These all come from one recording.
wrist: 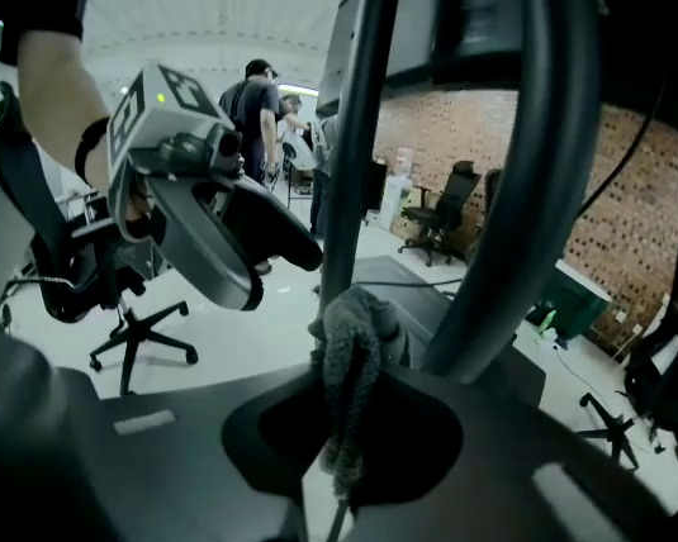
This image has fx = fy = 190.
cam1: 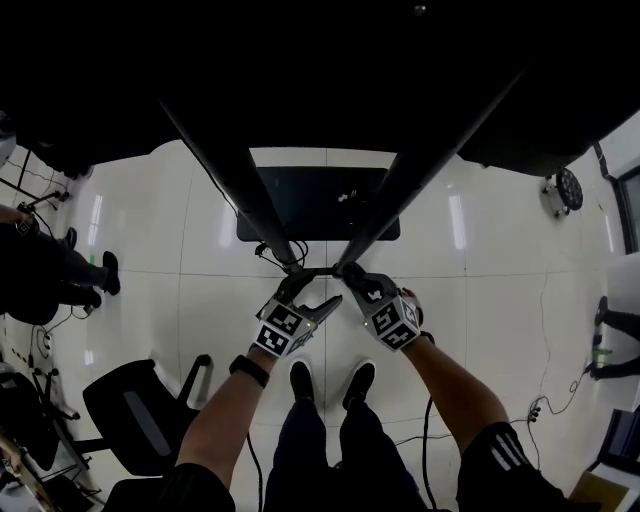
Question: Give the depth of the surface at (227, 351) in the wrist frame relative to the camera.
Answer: Looks like 0.89 m.

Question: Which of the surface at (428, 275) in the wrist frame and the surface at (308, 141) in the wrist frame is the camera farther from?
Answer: The surface at (428, 275) in the wrist frame is deeper.

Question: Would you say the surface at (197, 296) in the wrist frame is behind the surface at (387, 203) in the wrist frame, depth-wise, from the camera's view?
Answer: No.

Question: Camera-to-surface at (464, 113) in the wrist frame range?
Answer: About 1.81 m from the camera.

